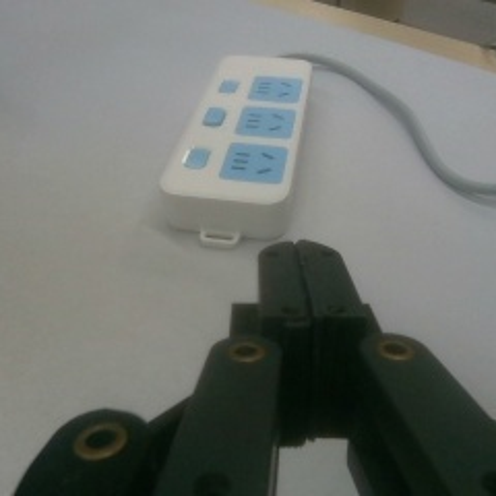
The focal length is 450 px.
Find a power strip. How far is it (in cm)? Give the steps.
Location: (230, 170)
Endpoints: (180, 142), (296, 159)
Apparent span = sqrt((296 - 180)^2 + (159 - 142)^2) = 117 px
Actual span ≈ 7.1 cm
Depth = focal length * actual span / apparent span = 450 * 7.1 / 117 = 27.3 cm
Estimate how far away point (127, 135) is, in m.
0.325
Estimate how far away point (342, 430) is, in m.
0.081
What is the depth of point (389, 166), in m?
0.298
